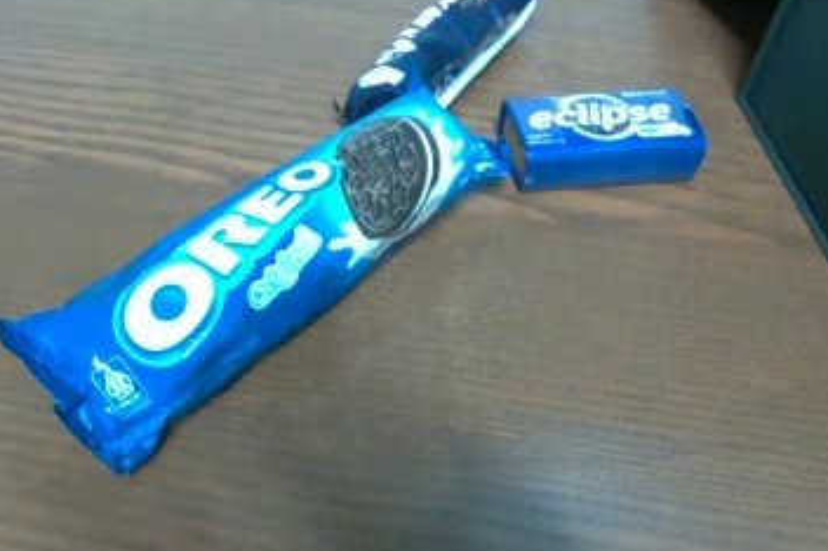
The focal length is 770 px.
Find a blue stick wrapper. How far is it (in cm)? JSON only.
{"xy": [151, 340], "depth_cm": 21.5}
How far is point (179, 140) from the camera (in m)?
0.323
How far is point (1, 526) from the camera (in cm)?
21.6
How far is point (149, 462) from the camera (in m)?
0.231
